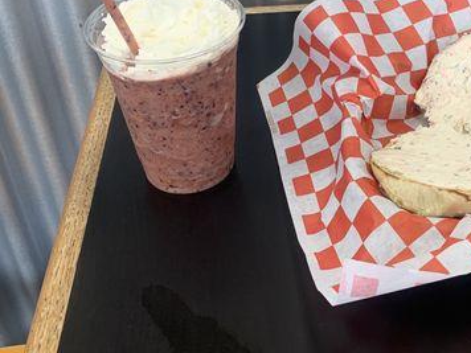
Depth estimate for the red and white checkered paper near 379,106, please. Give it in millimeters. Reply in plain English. Looks like 780 mm.
